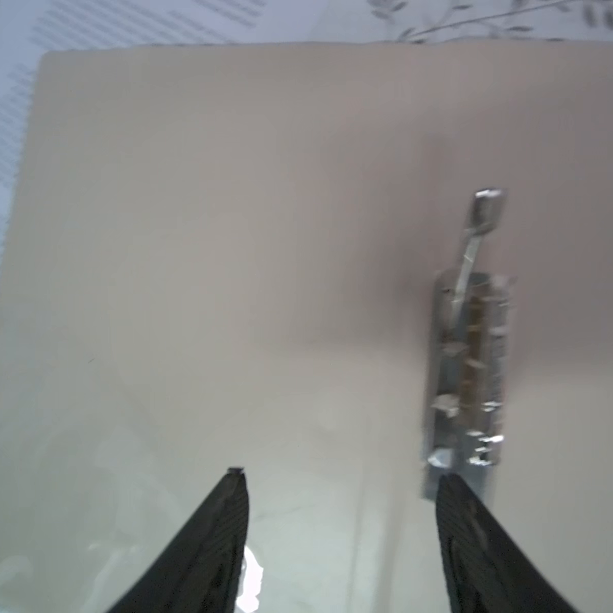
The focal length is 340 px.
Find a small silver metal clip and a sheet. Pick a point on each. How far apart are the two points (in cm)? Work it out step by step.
Small silver metal clip: at (470, 320), depth ≈ 15.8 cm
Sheet: at (238, 218), depth ≈ 18.4 cm
Offset across the image ≈ 12.5 cm
Depth offset = 18.4 - 15.8 = 2.6 cm
Straight-line distance = √(offset across the image² + depth offset²) = √(12.5² + 2.6²) = 12.8 cm
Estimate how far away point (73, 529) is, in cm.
18.9
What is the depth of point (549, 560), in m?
0.146
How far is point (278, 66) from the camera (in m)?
0.186
